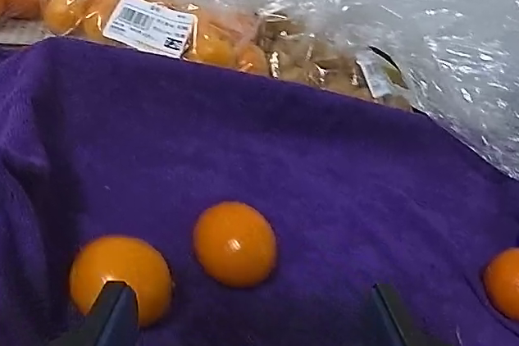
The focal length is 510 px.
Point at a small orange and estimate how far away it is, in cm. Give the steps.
Position in the image: (233, 237)
Opposite edges: (235, 202), (235, 287)
Apparent size = 287 - 202 = 85 px
True size: about 3.4 cm
Distance = focal length * true size / apparent size = 510 * 3.4 / 85 = 20.4 cm
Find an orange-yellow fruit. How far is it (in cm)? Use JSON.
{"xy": [515, 281], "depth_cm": 23.3}
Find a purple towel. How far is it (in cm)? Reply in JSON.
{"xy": [101, 140], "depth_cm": 24.5}
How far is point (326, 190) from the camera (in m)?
0.286
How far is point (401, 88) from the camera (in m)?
0.363
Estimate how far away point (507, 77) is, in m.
0.366
